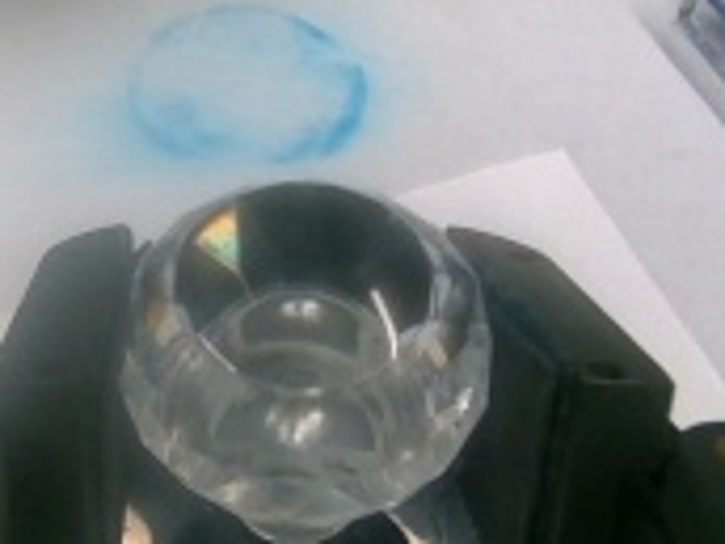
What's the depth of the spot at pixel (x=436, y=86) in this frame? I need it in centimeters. 19.2 cm.
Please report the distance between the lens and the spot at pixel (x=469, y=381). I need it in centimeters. 8.6 cm.
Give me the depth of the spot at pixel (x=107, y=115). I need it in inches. 7.1 in.
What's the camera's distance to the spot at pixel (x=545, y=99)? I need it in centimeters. 19.2 cm.
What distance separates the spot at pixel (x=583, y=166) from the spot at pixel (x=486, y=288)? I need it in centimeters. 9.8 cm.
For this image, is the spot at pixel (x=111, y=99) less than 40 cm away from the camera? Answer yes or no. Yes.
